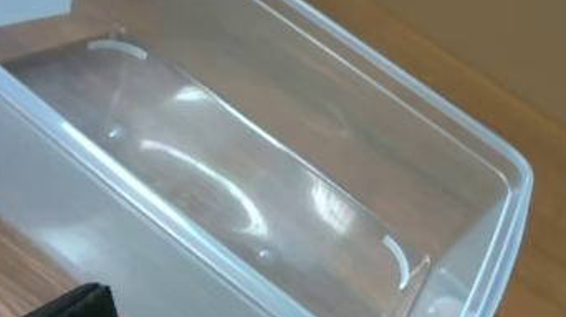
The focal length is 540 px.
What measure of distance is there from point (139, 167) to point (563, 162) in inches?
16.62

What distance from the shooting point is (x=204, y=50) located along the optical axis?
1.412 feet

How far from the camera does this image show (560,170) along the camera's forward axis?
1.672 feet

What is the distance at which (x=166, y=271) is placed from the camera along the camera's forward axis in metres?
0.216

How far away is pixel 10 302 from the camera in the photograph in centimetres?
25.9

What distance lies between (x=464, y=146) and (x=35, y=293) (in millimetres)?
232

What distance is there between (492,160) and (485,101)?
11.40 inches

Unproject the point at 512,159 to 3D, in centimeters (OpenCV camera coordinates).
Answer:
(13.1, 0.1, 29.1)

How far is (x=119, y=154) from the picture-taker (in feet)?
1.110

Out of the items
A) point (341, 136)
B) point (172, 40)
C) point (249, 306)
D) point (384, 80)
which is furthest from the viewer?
point (172, 40)

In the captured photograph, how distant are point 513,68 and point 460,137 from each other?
33.4 cm

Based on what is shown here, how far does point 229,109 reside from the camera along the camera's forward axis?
0.401 metres

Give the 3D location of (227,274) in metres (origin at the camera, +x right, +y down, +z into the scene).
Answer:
(-0.017, 0.038, 0.187)

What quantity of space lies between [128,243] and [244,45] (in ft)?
0.708

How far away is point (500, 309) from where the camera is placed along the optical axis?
351mm

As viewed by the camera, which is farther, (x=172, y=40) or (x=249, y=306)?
(x=172, y=40)

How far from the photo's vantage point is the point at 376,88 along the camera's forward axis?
13.56 inches

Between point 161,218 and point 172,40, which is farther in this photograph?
point 172,40

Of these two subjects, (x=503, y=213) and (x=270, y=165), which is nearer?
(x=503, y=213)

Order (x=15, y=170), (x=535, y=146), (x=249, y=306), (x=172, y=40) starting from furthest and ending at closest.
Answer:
(x=535, y=146)
(x=172, y=40)
(x=15, y=170)
(x=249, y=306)

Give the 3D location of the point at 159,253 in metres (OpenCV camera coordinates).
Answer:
(-0.044, 0.034, 0.210)

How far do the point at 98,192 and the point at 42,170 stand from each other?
0.113 feet

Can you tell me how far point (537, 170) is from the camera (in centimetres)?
49.4
